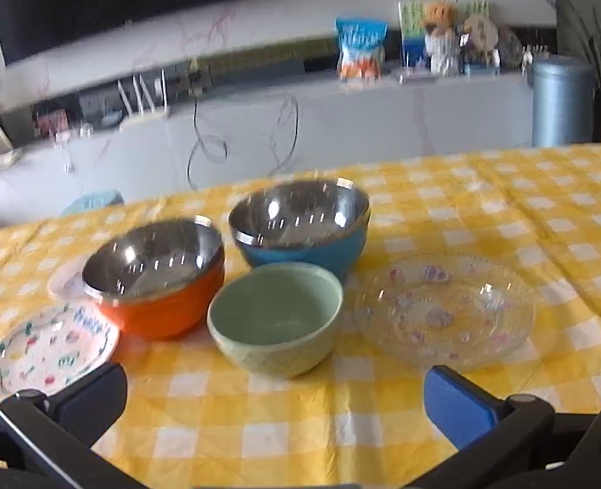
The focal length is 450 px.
Prompt: Give a pixel on the blue steel bowl, and its distance along the optical axis in m.
Response: (300, 226), 0.43 m

Prompt: Locate a green bowl with one point.
Response: (275, 318)

Prompt: Estimate how far from the lens the surface at (578, 329) is.
Response: 0.32 m

